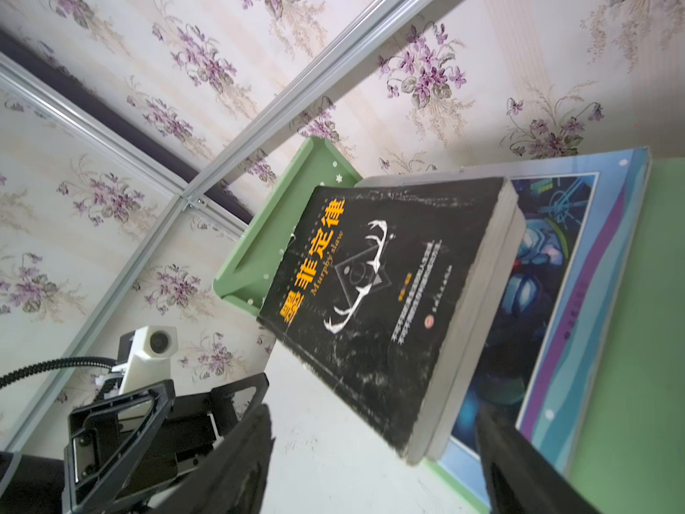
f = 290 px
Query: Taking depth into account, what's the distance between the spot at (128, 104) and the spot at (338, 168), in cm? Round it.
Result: 62 cm
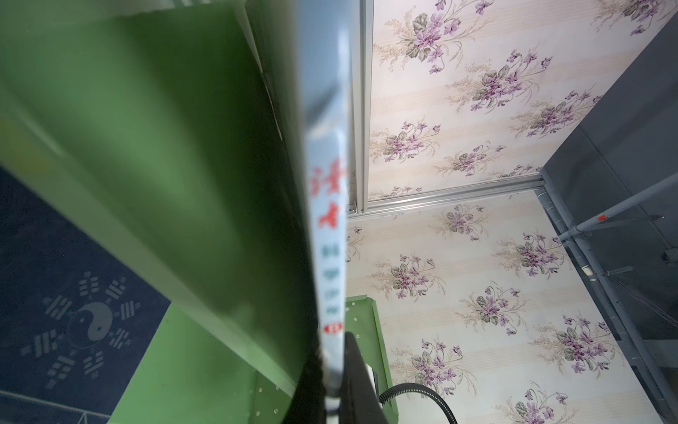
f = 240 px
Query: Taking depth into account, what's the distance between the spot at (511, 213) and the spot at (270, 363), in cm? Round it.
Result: 84 cm
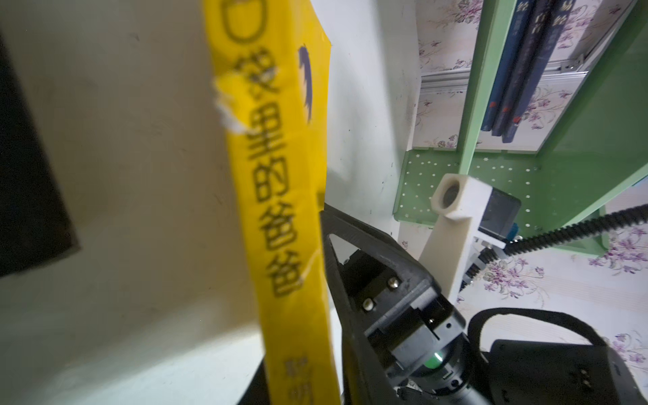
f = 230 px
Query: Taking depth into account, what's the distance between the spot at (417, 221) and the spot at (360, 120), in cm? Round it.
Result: 33 cm
